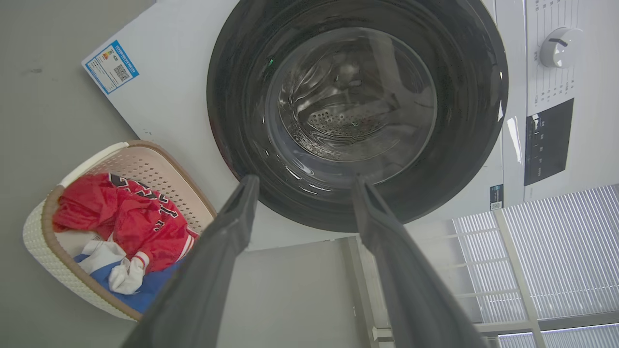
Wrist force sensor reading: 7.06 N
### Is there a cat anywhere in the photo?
No, there isn't.

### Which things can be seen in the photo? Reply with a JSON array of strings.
["washing machine", "laundry basket", "clothes", "gripper fingers"]

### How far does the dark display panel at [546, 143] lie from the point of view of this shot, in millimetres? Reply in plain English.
Roughly 419 millimeters.

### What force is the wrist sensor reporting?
7.06 N

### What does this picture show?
A gripper's two dark fingers are in front of a white front-loading washing machine, with a basket of clothes beside it.

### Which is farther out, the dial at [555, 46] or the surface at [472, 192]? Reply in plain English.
Farther: the surface at [472, 192]

